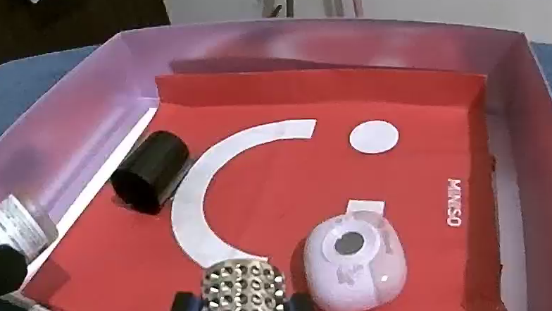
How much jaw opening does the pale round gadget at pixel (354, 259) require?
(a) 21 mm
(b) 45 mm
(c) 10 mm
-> b
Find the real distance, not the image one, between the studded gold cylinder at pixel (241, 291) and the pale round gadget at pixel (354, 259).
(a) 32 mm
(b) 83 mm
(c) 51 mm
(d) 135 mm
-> b
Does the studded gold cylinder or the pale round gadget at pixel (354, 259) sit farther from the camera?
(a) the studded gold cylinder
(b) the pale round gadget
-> b
